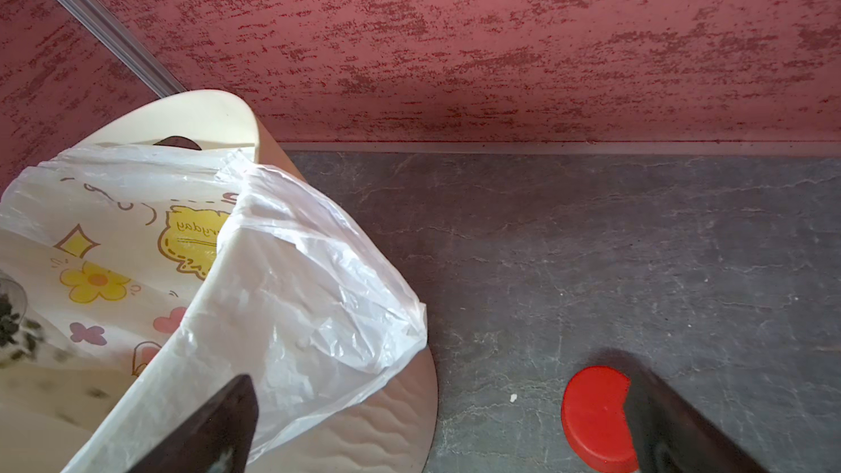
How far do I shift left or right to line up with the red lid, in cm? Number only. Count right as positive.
+12.3
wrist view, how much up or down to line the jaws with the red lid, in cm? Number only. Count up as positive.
-19.6
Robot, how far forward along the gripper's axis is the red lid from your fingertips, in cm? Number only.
13.6
